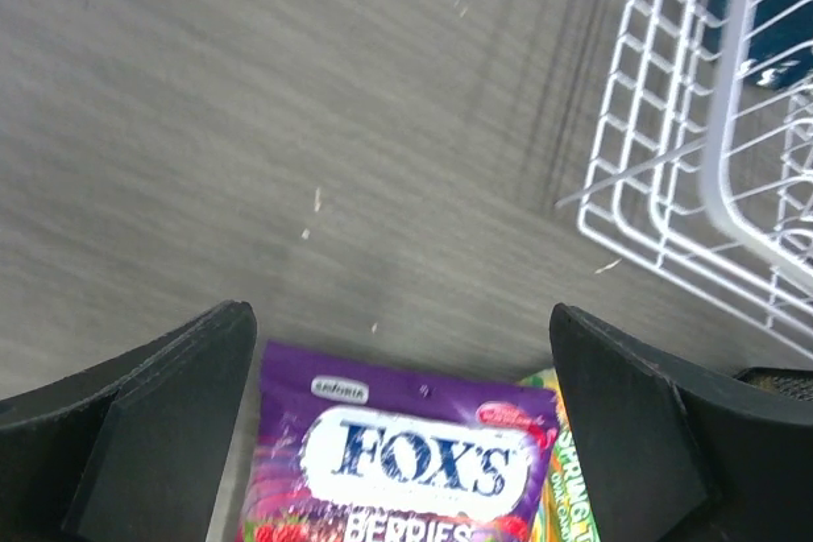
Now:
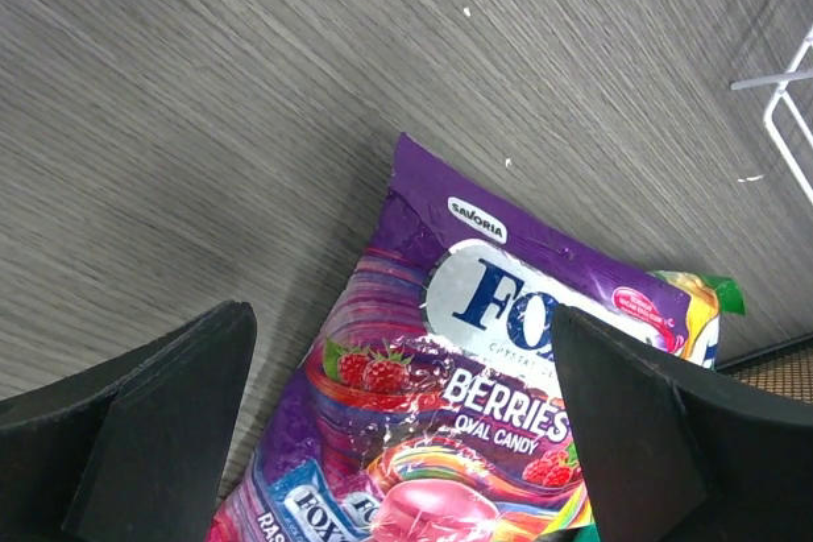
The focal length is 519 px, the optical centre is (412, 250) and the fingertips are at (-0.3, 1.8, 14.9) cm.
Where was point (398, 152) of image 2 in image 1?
[265, 357]
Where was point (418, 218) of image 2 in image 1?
[285, 406]
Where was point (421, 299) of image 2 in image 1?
[301, 469]
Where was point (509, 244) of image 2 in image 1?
[369, 401]
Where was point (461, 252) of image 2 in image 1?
[324, 422]
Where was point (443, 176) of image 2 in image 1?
[307, 363]
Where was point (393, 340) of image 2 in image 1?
[287, 507]
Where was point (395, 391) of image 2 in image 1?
out of view
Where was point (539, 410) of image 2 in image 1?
[437, 530]
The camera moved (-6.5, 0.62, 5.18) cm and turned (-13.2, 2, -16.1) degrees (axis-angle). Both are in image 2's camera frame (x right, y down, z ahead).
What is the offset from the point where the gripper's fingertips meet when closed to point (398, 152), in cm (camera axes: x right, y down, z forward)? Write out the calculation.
In image 1: (265, 357)
Lens distortion: small
Corrected for the turn = (265, 357) rotated by (13.2, -2, 16.1) degrees = (240, 191)
Parallax in x = 240 - 398 = -158 px
Pixels from centre = 240 - 412 = -172 px
Depth = (focal length * move right - pixels from centre * move ahead) / parallax = (519 * (-6.5) - (-172) * 5.18) / (-158) = (-3373.5 - (-890.96)) / (-158) = -2482.54 / (-158) = 15.7 cm
Right of the camera = (x - centre x) * depth / focal length = (398 - 412) * 15.7 / 519 = -0.4 cm
Down from the camera = (y - centre y) * depth / focal length = (152 - 250) * 15.7 / 519 = -3.0 cm
Offset = (right, down, depth) - fingertips = (-0.4, -3.0, 15.7) - (-0.3, 1.8, 14.9) = (-0.1, -4.8, 0.8) cm
Would the fingertips close on that exact spot? no
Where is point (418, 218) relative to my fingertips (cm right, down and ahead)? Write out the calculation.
In image 1: (285, 406)
Lens distortion: small
Corrected for the turn = (285, 406) rotated by (13.2, -2, 16.1) degrees = (249, 242)
Parallax in x = 249 - 418 = -169 px
Pixels from centre = 249 - 412 = -163 px
Depth = (focal length * move right - pixels from centre * move ahead) / parallax = (519 * (-6.5) - (-163) * 5.18) / (-169) = (-3373.5 - (-844.34)) / (-169) = -2529.16 / (-169) = 15.0 cm
Right of the camera = (x - centre x) * depth / focal length = (418 - 412) * 15.0 / 519 = 0.2 cm
Down from the camera = (y - centre y) * depth / focal length = (218 - 250) * 15.0 / 519 = -0.9 cm
Offset = (right, down, depth) - fingertips = (0.2, -0.9, 15.0) - (-0.3, 1.8, 14.9) = (0.5, -2.7, 0.1) cm
Would the fingertips close on that exact spot? no
